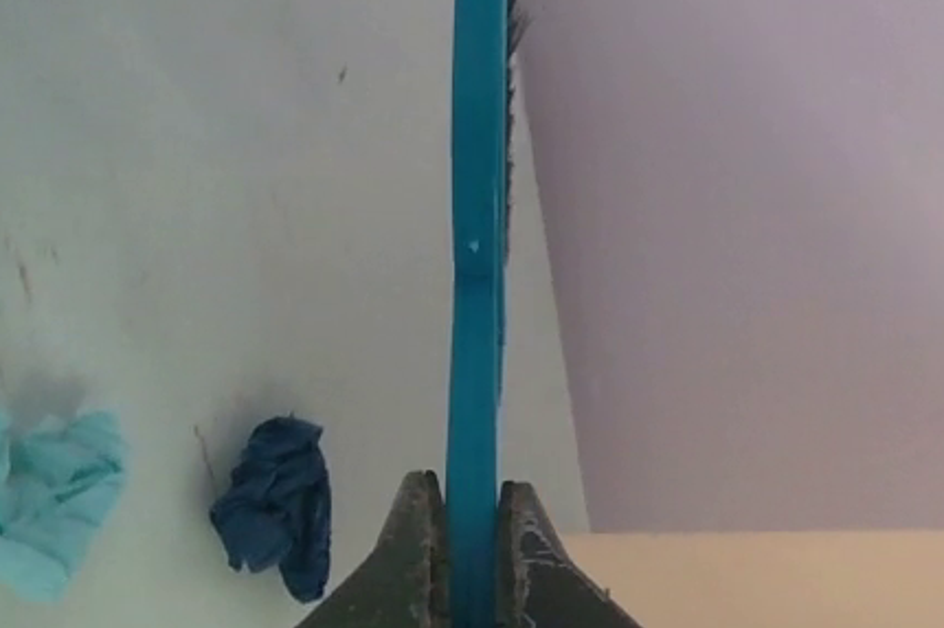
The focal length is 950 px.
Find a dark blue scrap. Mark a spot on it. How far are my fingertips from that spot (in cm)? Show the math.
Where the fingertips would meet: pixel (484, 503), depth: about 14.9 cm
Dark blue scrap: pixel (273, 508), depth: about 25.3 cm
Forward = object depth - fingertip depth = 25.3 - 14.9 = 10.4 cm
Right of the fingertips: about -5.8 cm
Down from the fingertips: about 1.4 cm
Straight-line distance = sqrt(forward^2 + right^2 + down^2) = sqrt(10.4^2 + (-5.8)^2 + 1.4^2) = 12.0 cm
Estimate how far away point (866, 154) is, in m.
0.425
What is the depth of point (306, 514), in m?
0.264
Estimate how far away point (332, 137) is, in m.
0.303
